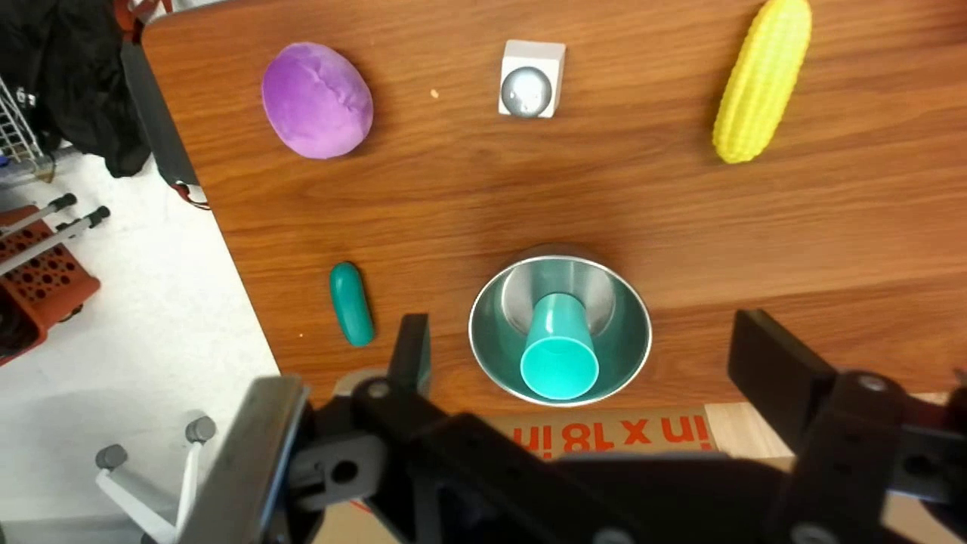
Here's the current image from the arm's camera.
The span of the cup at pixel <560, 362> along its longest direction is 0.076 m.
The cup at pixel <560, 362> measures 0.046 m across.
The vector from the cup at pixel <560, 362> to the pot at pixel <491, 347> has a length of 0.062 m.
